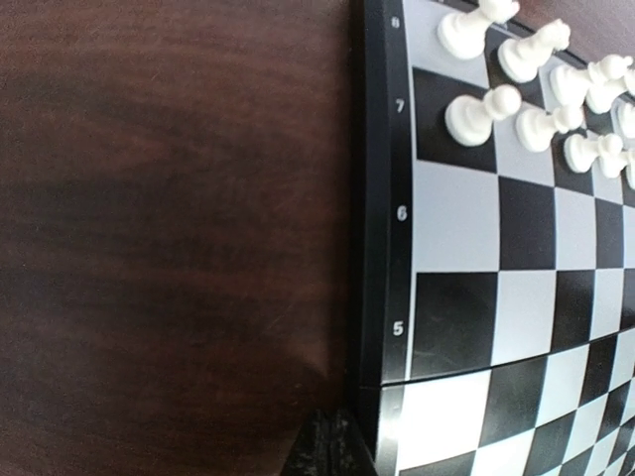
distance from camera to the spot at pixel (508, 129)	10.6 cm
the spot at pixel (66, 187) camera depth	8.0 cm
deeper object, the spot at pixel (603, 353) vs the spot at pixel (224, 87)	the spot at pixel (603, 353)
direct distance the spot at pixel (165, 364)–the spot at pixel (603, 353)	18.4 cm
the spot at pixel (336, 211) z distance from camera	10.1 cm
